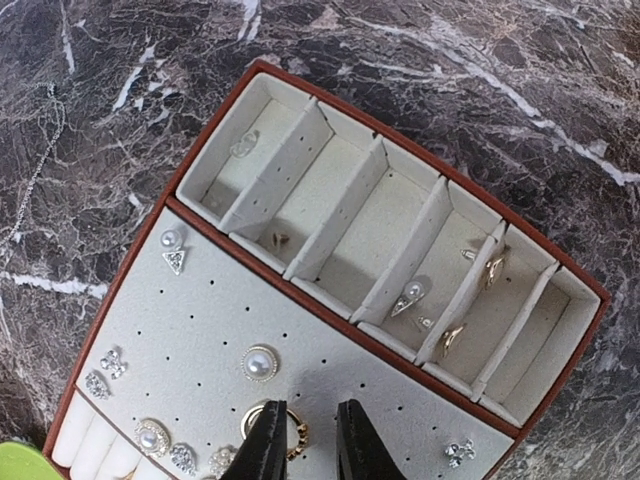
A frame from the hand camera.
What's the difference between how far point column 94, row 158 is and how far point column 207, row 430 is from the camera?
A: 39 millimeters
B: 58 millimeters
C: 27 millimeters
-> A
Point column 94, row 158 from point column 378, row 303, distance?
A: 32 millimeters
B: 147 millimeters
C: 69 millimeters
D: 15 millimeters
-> B
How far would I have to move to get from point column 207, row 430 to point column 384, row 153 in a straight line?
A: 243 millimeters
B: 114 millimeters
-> B
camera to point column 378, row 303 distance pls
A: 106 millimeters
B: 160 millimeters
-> A
